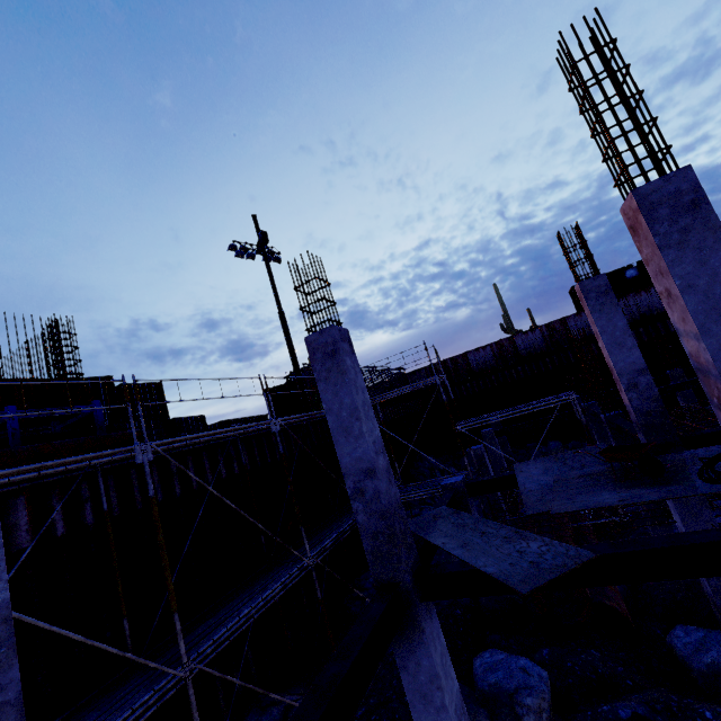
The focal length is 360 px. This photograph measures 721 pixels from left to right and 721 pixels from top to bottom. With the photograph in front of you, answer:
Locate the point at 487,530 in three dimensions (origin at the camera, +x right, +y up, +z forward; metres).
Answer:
(2.23, -2.98, 6.33)

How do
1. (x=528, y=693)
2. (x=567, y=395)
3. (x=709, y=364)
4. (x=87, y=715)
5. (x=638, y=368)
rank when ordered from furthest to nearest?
(x=567, y=395), (x=638, y=368), (x=528, y=693), (x=87, y=715), (x=709, y=364)

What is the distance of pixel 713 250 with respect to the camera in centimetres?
407

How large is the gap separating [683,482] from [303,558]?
8394 mm

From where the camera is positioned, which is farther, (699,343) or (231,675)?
(231,675)

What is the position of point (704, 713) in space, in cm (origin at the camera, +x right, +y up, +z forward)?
(587, -603, 615)

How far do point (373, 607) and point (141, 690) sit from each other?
4502mm

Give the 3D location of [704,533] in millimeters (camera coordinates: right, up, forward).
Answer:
(4102, -2061, 4297)

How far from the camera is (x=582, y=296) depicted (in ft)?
29.4

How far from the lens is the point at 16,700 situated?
1677 mm

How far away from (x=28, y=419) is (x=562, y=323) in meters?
31.8

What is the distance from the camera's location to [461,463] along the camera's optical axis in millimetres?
26859

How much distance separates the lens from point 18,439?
327 inches

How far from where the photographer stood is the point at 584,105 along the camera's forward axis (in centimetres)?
496

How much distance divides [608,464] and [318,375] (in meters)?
6.42

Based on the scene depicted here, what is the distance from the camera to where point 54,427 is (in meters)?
10.8

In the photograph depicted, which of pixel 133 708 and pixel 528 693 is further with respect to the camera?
pixel 528 693

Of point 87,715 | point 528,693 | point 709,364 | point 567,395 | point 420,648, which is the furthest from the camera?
point 567,395

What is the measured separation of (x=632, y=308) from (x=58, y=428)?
33.7m

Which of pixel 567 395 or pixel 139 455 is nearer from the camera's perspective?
pixel 139 455

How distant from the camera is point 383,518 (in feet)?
18.4

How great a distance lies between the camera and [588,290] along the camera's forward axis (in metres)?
8.85

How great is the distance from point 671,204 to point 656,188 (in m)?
0.26
